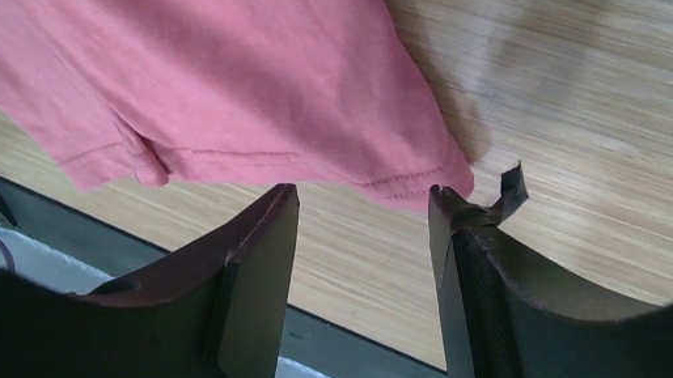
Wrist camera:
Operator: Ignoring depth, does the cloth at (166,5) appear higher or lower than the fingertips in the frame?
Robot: higher
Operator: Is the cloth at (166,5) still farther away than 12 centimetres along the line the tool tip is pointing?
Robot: nope
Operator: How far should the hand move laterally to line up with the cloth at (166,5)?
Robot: 0.065 metres left
